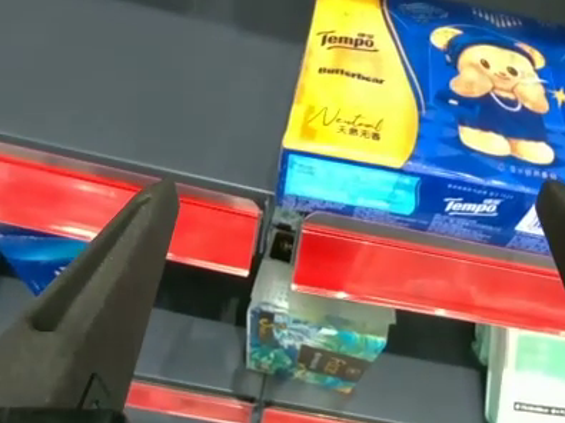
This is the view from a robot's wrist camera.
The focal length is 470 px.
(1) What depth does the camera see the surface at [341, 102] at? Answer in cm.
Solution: It's roughly 20.8 centimeters from the lens.
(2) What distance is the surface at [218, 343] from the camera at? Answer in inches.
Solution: Close to 24.2 inches.
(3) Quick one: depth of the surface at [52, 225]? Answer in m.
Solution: Roughly 0.252 meters from the viewpoint.
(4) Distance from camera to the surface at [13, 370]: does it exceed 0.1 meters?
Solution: No
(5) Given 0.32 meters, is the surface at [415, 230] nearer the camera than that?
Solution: Yes
